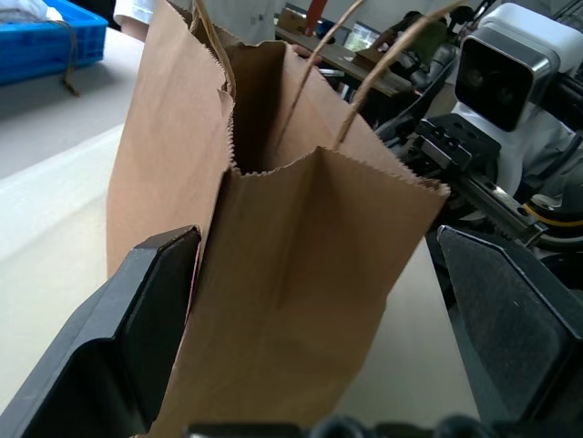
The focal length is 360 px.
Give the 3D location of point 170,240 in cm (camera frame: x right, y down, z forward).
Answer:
(-2.7, 0.5, 8.1)

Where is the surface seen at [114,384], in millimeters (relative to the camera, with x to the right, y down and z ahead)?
(-31, 29, 62)

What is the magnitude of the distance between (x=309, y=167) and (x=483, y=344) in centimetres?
5.9

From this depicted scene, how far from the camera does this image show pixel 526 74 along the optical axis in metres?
0.156

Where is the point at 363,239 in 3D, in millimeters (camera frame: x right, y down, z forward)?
(21, 6, 107)

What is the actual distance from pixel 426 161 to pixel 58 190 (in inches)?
10.51

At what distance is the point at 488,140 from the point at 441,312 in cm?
19.5

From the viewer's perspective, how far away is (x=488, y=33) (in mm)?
165

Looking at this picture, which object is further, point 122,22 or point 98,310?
point 122,22

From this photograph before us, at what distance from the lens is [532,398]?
0.213 feet

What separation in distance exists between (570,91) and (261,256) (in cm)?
15.3

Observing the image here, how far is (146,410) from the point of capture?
69 millimetres

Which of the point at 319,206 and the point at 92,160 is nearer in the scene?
the point at 319,206

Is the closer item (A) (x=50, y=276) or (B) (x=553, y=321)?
(B) (x=553, y=321)

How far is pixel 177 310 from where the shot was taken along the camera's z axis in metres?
0.082

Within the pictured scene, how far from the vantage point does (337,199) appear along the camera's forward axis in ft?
0.338

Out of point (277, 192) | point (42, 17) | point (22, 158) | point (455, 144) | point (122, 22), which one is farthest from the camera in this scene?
point (122, 22)

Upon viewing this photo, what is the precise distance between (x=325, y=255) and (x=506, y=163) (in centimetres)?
14.2

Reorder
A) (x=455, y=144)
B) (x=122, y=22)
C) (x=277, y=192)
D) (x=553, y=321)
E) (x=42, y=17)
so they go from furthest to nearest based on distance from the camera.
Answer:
(x=122, y=22)
(x=42, y=17)
(x=455, y=144)
(x=277, y=192)
(x=553, y=321)

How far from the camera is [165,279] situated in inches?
2.93

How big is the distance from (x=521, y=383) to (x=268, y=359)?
0.252ft

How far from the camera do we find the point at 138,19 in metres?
0.709

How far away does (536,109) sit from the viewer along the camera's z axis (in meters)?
0.164
